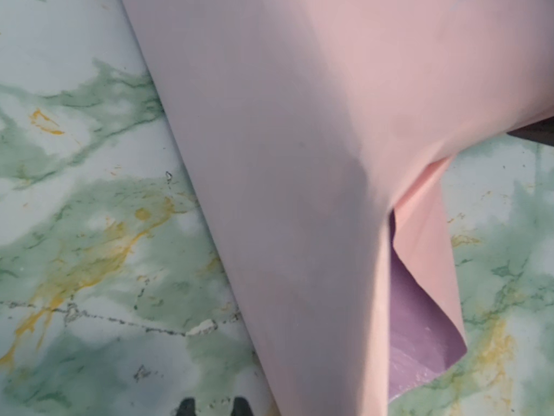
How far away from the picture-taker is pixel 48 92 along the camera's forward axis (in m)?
0.118

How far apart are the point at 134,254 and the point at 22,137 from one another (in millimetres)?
54

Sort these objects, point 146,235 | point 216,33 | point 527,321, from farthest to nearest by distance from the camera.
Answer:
point 527,321, point 146,235, point 216,33

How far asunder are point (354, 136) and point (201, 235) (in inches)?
2.89

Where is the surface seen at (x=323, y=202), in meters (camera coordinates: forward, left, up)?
(0.083, -0.009, 0.001)

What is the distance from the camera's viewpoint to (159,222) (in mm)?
126

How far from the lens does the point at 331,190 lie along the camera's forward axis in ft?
0.268

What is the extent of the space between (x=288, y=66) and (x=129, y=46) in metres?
0.089

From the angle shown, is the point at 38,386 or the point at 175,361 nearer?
the point at 38,386

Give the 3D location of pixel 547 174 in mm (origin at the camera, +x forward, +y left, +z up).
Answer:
(258, -159, 18)

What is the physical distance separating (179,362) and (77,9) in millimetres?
132

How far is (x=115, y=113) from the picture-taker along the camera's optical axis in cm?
12.9

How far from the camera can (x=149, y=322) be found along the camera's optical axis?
11.5 centimetres

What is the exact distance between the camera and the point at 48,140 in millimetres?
114

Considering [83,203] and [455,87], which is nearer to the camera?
[455,87]

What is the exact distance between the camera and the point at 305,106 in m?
0.083

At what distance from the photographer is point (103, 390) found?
0.103 meters

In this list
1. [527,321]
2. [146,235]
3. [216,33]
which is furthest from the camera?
[527,321]

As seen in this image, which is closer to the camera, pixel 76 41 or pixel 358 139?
pixel 358 139

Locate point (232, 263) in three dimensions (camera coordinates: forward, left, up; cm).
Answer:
(12.3, 1.6, -1.8)

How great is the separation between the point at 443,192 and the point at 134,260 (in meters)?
0.156

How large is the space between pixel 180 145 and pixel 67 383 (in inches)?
3.27

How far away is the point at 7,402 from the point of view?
0.090m
